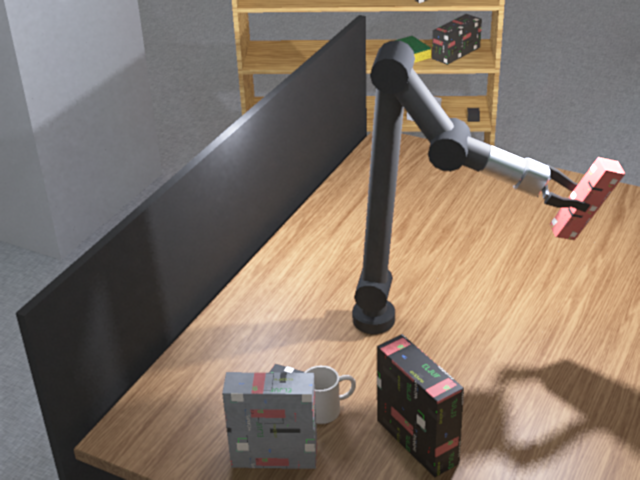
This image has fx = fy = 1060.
**Question:** Depth to point <565, 217>, please.
**Answer:** 2.02 m

**Question:** What distance separates the mug at <328, 392> from the camera?
**Answer:** 2.01 m

**Question:** Determine the additional camera distance of point <586, 4> over point <273, 421>.
**Answer:** 3.23 m

**Question:** Is point <544, 194> further back in the scene than point <386, 315>?
**Answer:** No

**Question:** What is the depth value of point <586, 27>?
**Answer:** 4.92 m

**Question:** The box at <588, 194> is how far from the camera?
**Answer:** 1.98 m

**Question:** How far does point <504, 165> lie from the point of view of this shot?
**Answer:** 1.95 m

